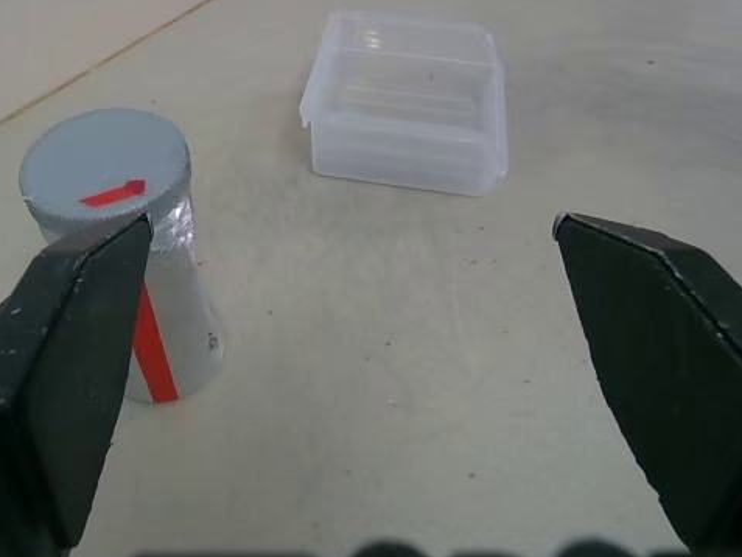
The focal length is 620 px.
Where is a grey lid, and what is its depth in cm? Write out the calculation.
Position in the image: (98, 150)
Edges: (19, 183), (189, 152)
Size in pixels = sqrt((189 - 19)^2 + (183 - 152)^2) = 173 px
True size: about 4.5 cm
Depth = focal length * true size / size in pixels = 620 * 4.5 / 173 = 16.1 cm
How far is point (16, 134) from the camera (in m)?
0.332
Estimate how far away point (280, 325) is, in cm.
24.9
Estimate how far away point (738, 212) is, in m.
0.291
